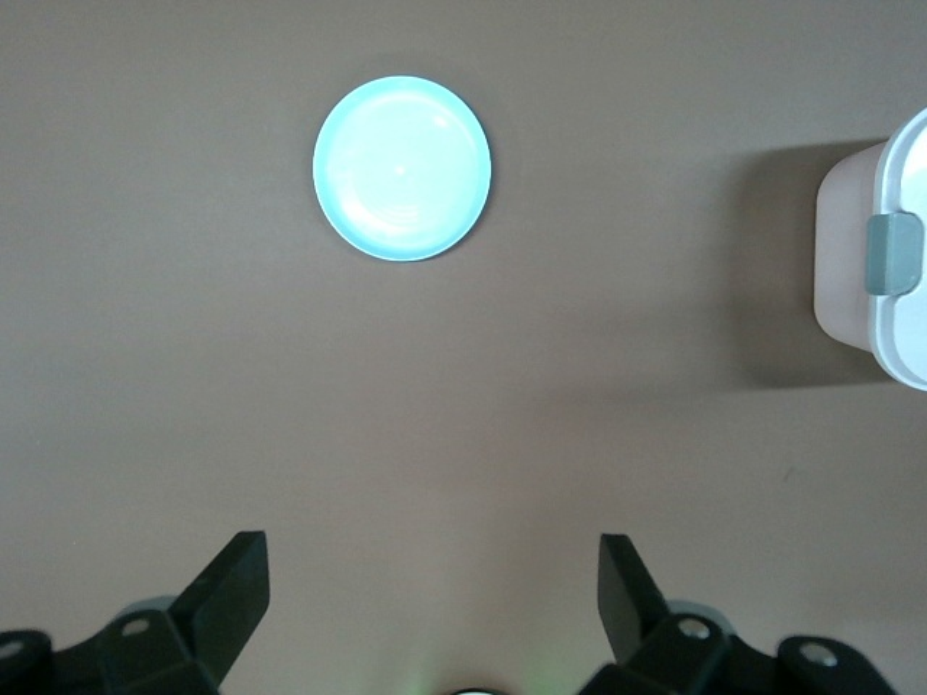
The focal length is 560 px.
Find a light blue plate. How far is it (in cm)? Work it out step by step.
Location: (400, 162)
Opposite edges: (401, 77), (401, 259)
Apparent span = 259 - 77 = 182 px
True span ≈ 18.5 cm
Distance from the camera = focal length × true span / apparent span = 560 × 18.5 / 182 = 56.9 cm
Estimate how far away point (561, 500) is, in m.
0.656
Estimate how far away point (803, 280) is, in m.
0.604
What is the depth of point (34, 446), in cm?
66.7
